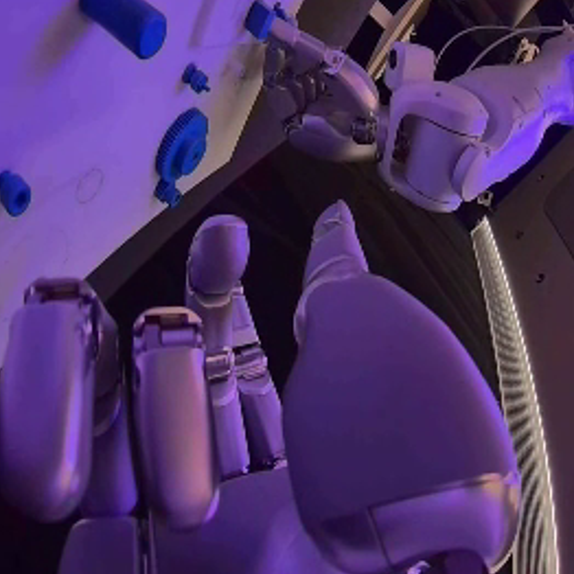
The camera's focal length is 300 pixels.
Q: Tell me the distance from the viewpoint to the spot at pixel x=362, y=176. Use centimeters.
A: Somewhere near 162.4 centimeters.
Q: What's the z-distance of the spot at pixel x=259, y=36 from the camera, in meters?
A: 0.211 meters from the camera.
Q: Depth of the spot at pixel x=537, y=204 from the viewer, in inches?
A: I'd estimate 76.4 inches.
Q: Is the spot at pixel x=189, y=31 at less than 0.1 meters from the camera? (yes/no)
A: No
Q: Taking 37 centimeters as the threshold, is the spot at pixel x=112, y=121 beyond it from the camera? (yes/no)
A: No
